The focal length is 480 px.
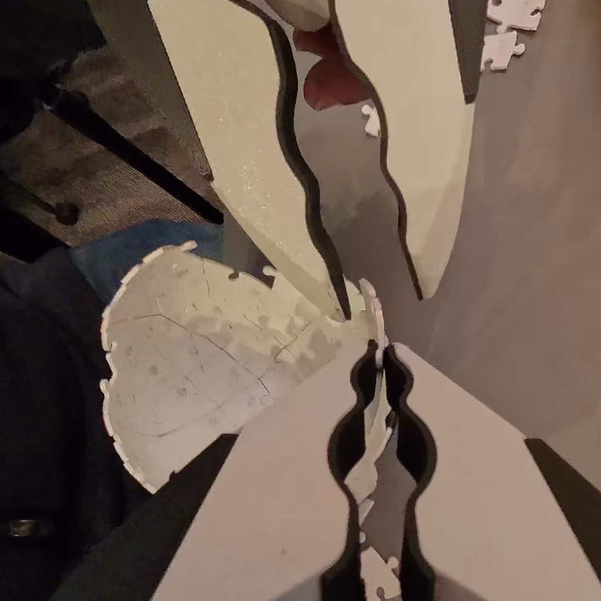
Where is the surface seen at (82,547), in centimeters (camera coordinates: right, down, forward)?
(-12.5, 14.7, 28.6)

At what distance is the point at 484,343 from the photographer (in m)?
0.245

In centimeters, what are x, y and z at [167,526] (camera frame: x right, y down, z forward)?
(-2.0, 3.6, 7.5)

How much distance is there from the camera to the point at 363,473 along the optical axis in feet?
0.556

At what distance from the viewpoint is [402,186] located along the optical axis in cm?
14.0

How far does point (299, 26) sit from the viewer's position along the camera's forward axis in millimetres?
177

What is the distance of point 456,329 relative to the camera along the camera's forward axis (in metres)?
0.255

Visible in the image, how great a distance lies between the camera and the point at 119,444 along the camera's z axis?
209 mm

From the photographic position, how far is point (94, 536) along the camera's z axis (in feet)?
0.959

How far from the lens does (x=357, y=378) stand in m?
0.114

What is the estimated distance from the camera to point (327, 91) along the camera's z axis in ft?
0.649
